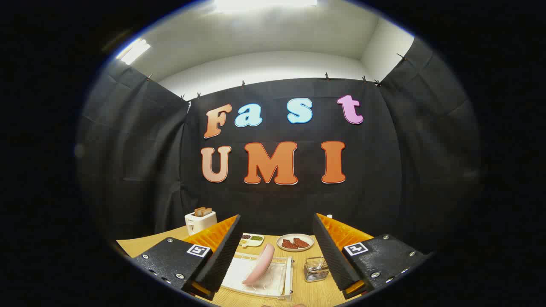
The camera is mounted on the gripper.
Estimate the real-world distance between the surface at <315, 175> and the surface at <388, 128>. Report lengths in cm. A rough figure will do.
Approximately 70 cm.

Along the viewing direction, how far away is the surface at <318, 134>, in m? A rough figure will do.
Maybe 0.85 m.

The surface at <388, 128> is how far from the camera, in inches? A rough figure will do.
Its depth is about 30 in.

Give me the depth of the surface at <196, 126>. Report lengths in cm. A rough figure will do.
It's 105 cm away.

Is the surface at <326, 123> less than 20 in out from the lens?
Nope.

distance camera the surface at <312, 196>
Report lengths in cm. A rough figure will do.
Depth: 79 cm.

